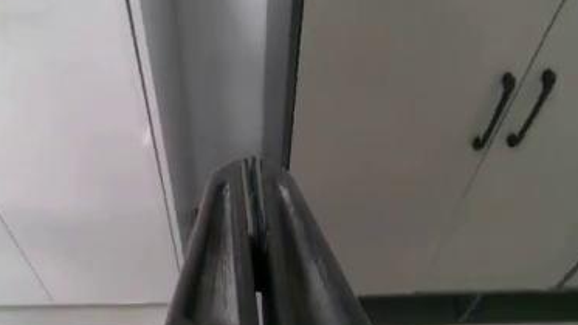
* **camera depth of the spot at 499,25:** 67.2 cm
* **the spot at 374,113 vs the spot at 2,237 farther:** the spot at 2,237
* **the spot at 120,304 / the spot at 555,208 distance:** 93.5 cm
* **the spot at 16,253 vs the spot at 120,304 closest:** the spot at 16,253
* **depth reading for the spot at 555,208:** 104.3 cm
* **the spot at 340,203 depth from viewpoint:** 94.8 cm
